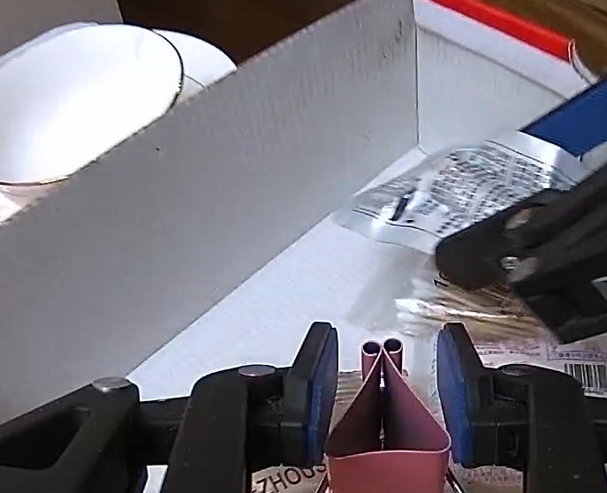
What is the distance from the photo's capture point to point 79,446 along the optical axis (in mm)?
81

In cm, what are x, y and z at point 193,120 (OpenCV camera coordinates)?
(-4.2, -4.7, 24.6)

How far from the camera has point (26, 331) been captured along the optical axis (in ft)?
0.776

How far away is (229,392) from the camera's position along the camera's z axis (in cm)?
9.6

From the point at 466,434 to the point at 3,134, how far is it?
0.901ft

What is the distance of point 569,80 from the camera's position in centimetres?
24.8

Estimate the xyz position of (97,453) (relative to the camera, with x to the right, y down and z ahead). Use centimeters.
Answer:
(-2.7, 2.7, 8.0)

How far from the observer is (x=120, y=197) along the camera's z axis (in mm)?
240

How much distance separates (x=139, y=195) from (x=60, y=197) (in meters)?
0.034

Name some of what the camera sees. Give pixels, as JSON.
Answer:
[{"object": "dark red binder clip", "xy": [388, 441]}]

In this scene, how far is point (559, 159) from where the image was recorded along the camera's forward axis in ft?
0.693

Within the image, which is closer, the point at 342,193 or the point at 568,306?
the point at 568,306

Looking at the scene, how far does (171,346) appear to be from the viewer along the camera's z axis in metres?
0.299

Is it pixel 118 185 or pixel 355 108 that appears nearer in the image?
pixel 118 185

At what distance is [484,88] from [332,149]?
7.7 cm

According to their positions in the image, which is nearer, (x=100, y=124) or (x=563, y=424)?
(x=563, y=424)

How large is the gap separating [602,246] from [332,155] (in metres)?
0.214

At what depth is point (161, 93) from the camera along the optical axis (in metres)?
0.298
